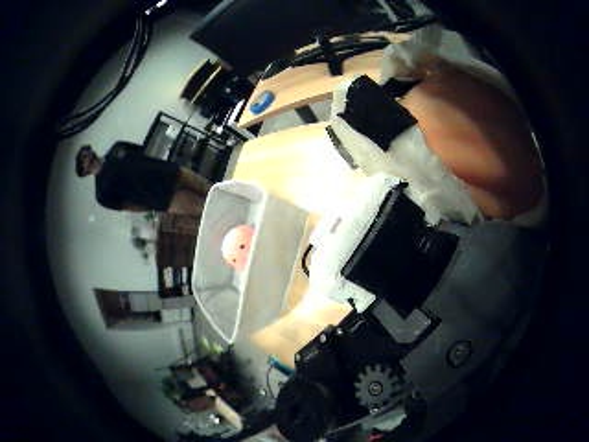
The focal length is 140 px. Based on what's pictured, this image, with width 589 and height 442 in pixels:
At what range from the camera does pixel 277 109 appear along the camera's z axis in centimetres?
42.1

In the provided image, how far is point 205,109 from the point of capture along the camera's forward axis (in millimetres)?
1862

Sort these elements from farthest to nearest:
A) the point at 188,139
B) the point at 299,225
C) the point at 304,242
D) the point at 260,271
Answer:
the point at 188,139
the point at 304,242
the point at 299,225
the point at 260,271

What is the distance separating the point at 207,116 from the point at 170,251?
245.2 cm

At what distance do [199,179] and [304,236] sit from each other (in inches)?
45.28

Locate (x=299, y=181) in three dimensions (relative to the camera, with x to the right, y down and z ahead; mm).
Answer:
(17, -102, 385)

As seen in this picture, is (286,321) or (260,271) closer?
(260,271)

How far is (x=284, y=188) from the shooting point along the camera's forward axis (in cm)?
41.0

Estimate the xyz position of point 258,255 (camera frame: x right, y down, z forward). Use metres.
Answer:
(-0.058, 0.064, 0.228)

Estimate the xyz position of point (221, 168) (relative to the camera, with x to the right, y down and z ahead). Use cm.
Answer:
(-131.6, -90.6, 232.7)

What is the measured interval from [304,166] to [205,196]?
3.558ft

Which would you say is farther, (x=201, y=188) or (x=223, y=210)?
(x=201, y=188)

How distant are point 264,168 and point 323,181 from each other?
239 millimetres

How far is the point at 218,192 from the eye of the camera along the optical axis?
1.180 feet

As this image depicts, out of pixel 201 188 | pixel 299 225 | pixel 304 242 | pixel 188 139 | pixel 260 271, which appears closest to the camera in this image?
pixel 260 271

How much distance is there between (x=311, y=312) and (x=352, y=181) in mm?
329

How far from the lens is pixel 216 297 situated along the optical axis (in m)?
0.35

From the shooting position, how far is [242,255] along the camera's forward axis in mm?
340

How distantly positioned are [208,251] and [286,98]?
1.875 feet

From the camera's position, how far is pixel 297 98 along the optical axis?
0.37 metres

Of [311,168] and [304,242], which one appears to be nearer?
[304,242]

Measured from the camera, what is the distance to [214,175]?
232.6 centimetres

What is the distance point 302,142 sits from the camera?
0.40 m
